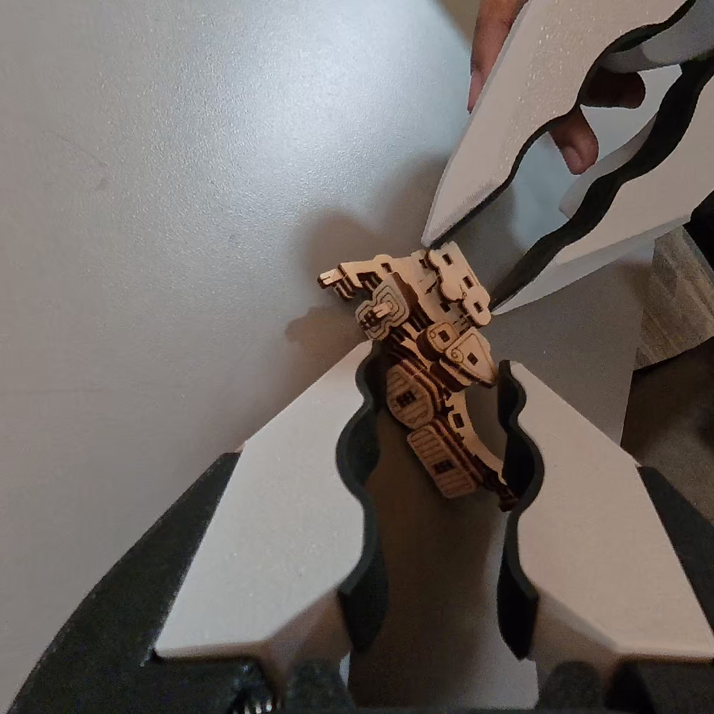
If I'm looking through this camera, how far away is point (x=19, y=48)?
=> It's about 14.1 cm away.
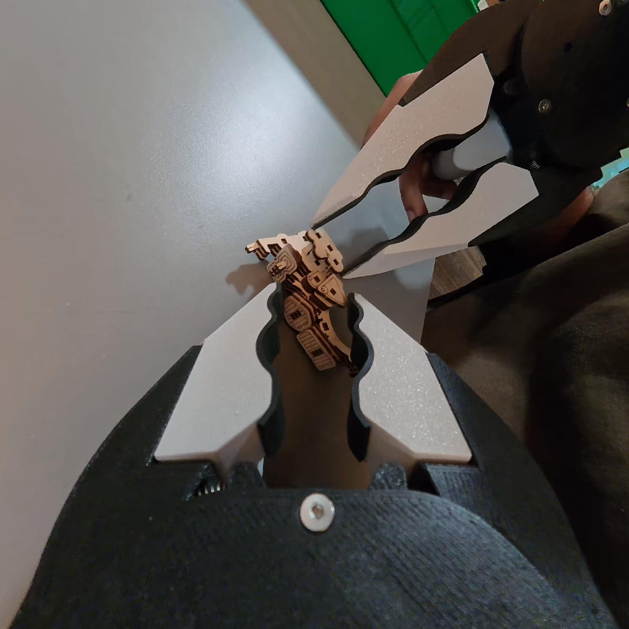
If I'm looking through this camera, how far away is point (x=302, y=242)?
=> It's about 15.6 cm away.
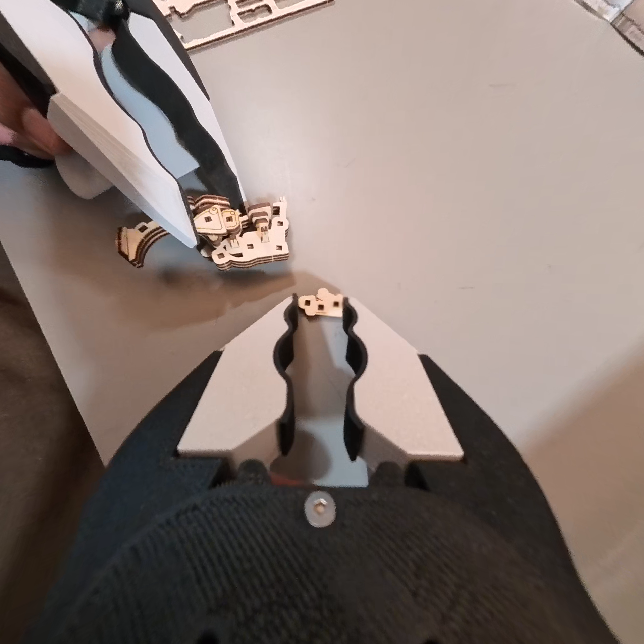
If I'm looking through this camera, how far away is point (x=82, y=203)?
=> It's about 17.3 cm away.
